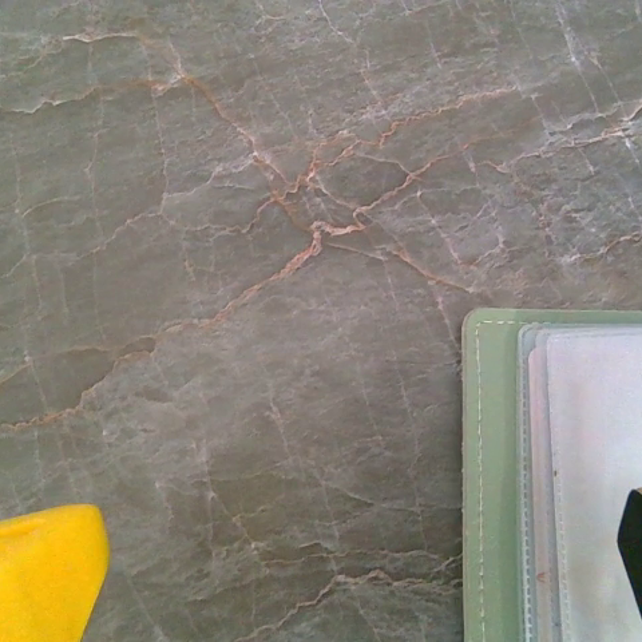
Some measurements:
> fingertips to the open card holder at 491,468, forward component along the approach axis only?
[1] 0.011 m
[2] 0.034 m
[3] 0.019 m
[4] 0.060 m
[2] 0.034 m
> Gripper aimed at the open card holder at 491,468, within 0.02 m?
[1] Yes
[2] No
[2] No
